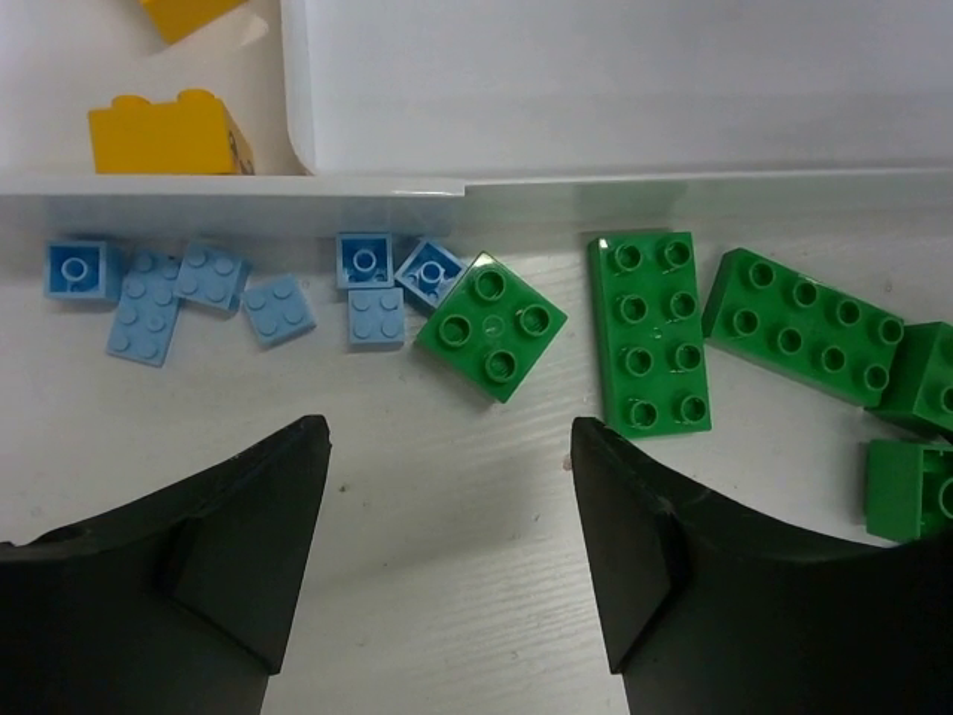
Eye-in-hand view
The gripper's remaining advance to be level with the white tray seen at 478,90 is 102mm.
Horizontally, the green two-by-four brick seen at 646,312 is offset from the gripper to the right.
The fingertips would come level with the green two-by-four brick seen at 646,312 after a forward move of 43mm.
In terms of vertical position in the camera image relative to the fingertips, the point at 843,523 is further down.
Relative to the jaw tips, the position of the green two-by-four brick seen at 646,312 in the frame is higher.
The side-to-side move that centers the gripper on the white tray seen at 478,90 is 6mm right.
